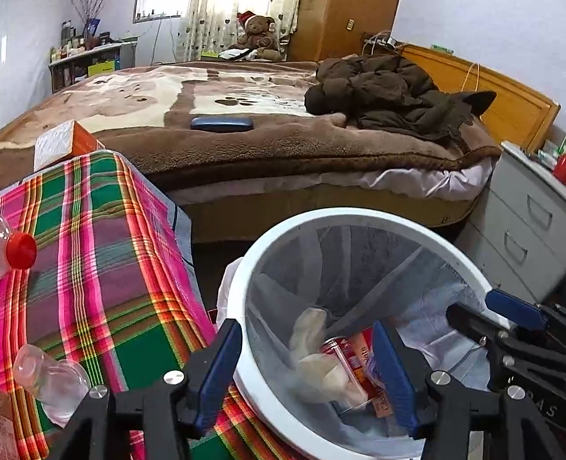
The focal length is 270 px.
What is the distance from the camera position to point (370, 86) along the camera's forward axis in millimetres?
696

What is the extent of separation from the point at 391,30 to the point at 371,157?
5.806 ft

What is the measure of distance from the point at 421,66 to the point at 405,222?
5.072 ft

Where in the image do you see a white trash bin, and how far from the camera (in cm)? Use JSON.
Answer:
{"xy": [354, 223], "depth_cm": 27.2}

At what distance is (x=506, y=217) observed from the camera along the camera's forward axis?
2.012ft

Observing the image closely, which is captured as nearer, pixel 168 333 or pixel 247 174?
pixel 168 333

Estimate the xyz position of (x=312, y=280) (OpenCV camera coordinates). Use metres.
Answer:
(0.032, 0.056, 0.299)

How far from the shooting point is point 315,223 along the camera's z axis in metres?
0.256

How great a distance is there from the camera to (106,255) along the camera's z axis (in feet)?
0.625

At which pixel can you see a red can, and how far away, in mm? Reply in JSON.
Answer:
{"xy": [348, 363], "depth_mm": 264}

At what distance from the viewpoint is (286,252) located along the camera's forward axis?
24.7 cm

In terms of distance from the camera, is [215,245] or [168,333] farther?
[215,245]

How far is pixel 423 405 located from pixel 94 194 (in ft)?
1.064

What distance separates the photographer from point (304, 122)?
0.622m

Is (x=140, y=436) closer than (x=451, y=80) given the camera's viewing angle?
Yes

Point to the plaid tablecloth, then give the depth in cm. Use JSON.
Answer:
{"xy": [100, 267], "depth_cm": 18.0}

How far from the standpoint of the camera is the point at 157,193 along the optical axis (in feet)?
1.375

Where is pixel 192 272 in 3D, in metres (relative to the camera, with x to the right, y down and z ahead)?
(-0.141, 0.063, 0.408)

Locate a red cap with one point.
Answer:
[22,251]

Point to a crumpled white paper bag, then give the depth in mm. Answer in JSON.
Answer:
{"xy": [314, 355], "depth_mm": 263}

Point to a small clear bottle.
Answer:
(51,381)

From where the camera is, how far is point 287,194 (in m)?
0.560

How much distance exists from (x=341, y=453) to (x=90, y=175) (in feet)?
1.178
